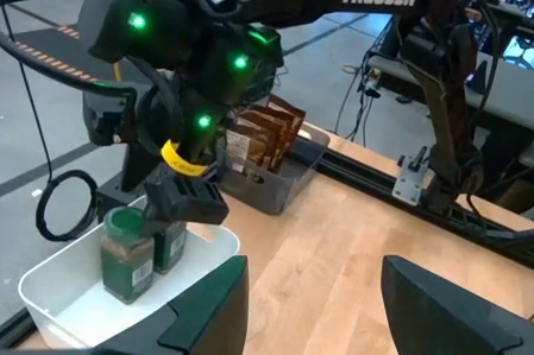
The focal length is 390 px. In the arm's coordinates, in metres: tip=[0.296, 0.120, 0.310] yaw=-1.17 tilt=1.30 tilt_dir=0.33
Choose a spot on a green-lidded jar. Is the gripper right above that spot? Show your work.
Green-lidded jar: at (125, 247)
Going straight down, the gripper lands: below the picture
Error right in the picture ≈ -0.119 m
Error up in the picture ≈ 0.217 m
Picture right, in the arm's axes = (cos(yaw), sin(yaw)) = (cos(-1.17), sin(-1.17)) = (0.390, -0.921)
Picture up, in the arm's axes = (-sin(yaw), cos(yaw)) = (0.921, 0.390)
Move = error right × picture right + error up × picture up = -0.119 × (0.390, -0.921) + 0.217 × (0.921, 0.390) = (0.153, 0.194) m
Target = tip + move = (0.296, 0.120) + (0.153, 0.194) = (0.449, 0.314) m
Length of the move = √(0.153² + 0.194²) = 0.247 m
Lined up (within 0.02 m)? 0.247 ≥ 0.02, so no
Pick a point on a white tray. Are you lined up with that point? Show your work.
White tray: at (80, 315)
Going straight down, the gripper lands: below the picture
Error right in the picture ≈ -0.160 m
Error up in the picture ≈ 0.195 m
Picture right, in the arm's axes = (cos(yaw), sin(yaw)) = (cos(-1.17), sin(-1.17)) = (0.390, -0.921)
Picture up, in the arm's axes = (-sin(yaw), cos(yaw)) = (0.921, 0.390)
Move = error right × picture right + error up × picture up = -0.160 × (0.390, -0.921) + 0.195 × (0.921, 0.390) = (0.117, 0.223) m
Target = tip + move = (0.296, 0.120) + (0.117, 0.223) = (0.413, 0.343) m
Length of the move = √(0.117² + 0.223²) = 0.252 m
Lined up (within 0.02 m)? 0.252 ≥ 0.02, so no
